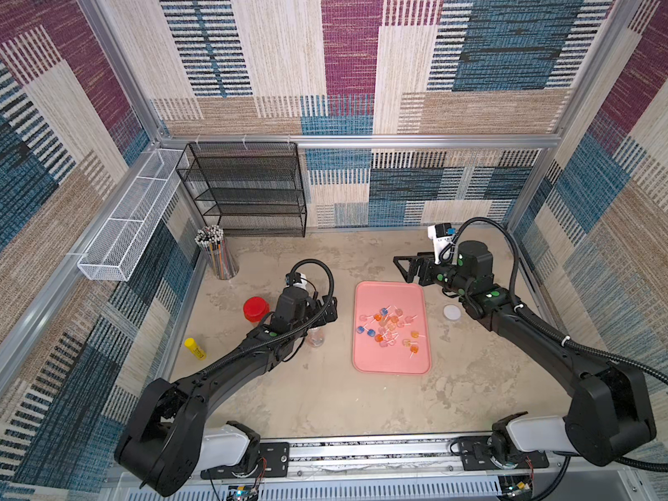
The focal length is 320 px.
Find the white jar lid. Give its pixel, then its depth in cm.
(450, 312), 99.8 cm
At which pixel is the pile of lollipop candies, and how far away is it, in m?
(388, 326), 0.968 m
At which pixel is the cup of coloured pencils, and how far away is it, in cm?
(212, 238), 95.9 cm
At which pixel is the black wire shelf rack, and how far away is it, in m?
(245, 189), 1.125 m
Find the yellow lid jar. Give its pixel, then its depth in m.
(190, 342), 0.846 m
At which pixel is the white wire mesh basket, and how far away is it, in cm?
(155, 180), 89.2 cm
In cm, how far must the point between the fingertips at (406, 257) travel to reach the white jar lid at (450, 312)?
29.9
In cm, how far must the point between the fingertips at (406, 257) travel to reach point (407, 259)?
8.4
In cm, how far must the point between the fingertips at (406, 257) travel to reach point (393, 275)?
28.1
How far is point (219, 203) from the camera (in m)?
1.147
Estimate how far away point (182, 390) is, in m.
0.454
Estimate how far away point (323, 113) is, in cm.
91.5
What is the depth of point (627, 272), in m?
0.751
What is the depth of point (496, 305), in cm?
59.7
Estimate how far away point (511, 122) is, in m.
0.949
